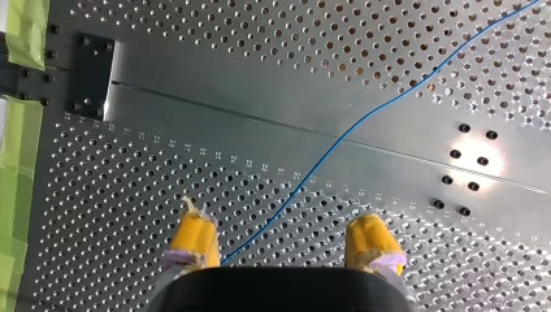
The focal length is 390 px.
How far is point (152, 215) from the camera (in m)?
0.50
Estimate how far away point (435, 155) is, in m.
0.45
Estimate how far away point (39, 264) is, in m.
0.54
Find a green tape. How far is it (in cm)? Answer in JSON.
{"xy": [20, 29], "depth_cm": 48.0}
